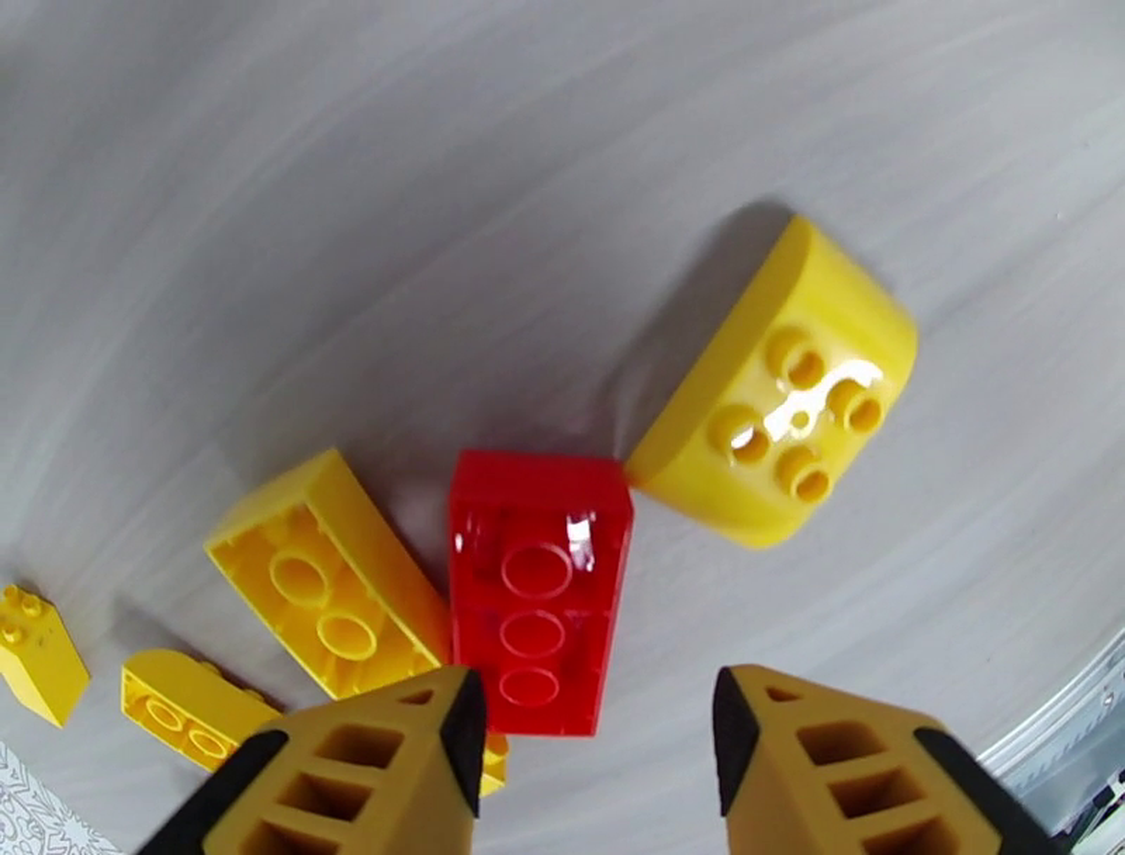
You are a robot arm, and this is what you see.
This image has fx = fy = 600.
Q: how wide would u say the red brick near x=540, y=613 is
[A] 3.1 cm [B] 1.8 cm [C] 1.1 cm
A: A
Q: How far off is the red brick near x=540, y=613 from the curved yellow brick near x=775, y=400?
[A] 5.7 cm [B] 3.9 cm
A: A
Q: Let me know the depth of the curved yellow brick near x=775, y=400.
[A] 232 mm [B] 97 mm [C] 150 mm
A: B
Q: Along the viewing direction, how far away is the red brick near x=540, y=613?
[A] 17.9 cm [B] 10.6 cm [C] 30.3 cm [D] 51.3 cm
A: B
